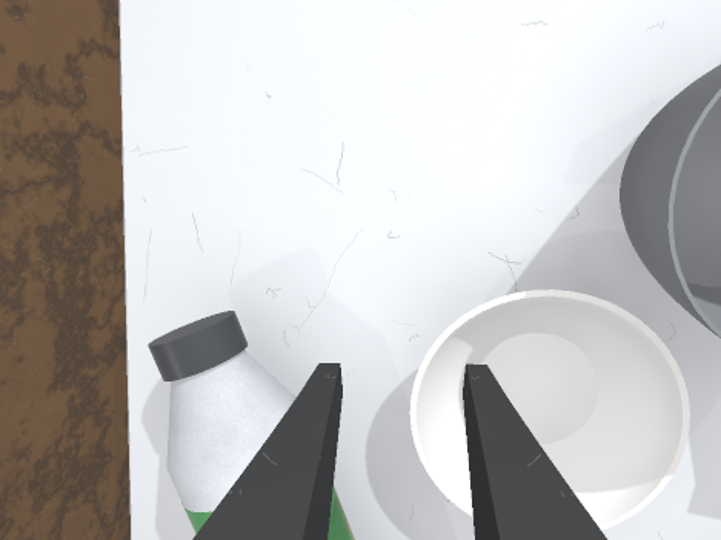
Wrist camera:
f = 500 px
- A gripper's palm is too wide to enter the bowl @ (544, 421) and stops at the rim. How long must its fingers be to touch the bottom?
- approx. 2.3 centimetres
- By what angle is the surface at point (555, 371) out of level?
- approx. 0 degrees
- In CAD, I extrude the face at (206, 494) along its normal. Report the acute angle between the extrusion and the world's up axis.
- approx. 3 degrees
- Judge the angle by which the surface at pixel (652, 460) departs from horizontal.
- approx. 59 degrees
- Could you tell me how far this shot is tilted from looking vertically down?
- approx. 18 degrees
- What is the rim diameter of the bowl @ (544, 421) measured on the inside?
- approx. 8.6 centimetres
